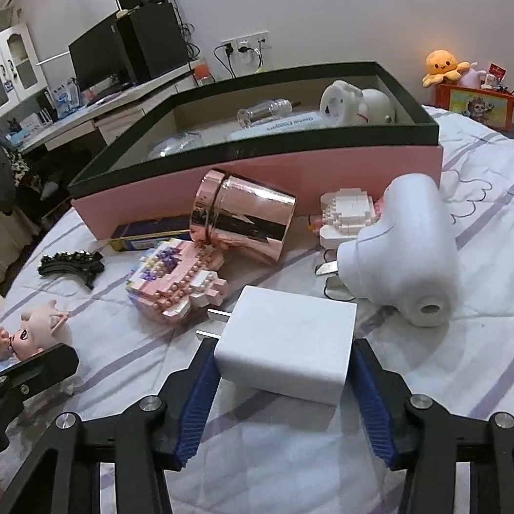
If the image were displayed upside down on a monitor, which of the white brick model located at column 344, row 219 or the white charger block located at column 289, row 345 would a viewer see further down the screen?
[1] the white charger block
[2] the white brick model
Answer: 2
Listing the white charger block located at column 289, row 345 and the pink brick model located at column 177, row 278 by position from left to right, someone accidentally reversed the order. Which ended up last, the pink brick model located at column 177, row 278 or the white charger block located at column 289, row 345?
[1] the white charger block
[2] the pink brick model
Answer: 2
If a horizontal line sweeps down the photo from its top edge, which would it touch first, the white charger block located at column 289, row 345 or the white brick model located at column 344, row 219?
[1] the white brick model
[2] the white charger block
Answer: 1
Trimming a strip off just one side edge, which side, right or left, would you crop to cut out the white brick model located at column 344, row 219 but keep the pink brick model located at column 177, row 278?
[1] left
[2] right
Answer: 2
